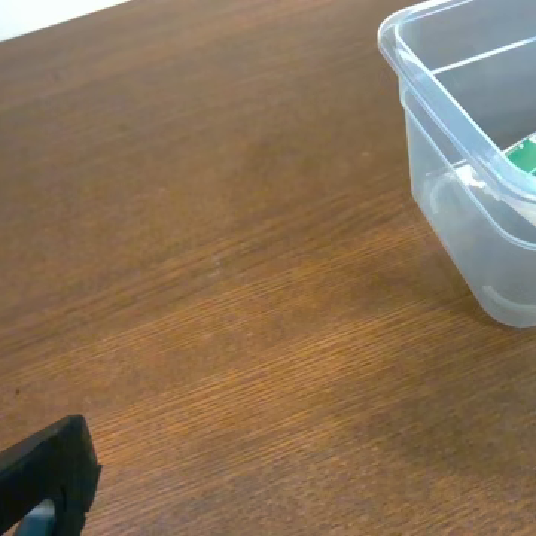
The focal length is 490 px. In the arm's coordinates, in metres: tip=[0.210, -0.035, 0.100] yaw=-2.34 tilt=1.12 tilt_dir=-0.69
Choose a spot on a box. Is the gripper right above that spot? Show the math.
Box: at (501, 61)
Where the gripper would land: (371, 535)
Gap right in the image ≈ 0.079 m
Gap up in the image ≈ 0.203 m
Image right, in the arm's axes = (cos(yaw), sin(yaw)) = (cos(-2.34), sin(-2.34)) = (-0.696, -0.718)
Image up, in the arm's axes = (-sin(yaw), cos(yaw)) = (0.718, -0.696)
Move = gap right * image right + gap up * image up = 0.079 * (-0.696, -0.718) + 0.203 * (0.718, -0.696) = (0.091, -0.198) m
Target = tip + move = (0.210, -0.035) + (0.091, -0.198) = (0.301, -0.233) m
Distance to move = sqrt(0.091^2 + (-0.198)^2) = 0.218 m
Lined up (within 0.02 m)? 0.218 >= 0.02, so no
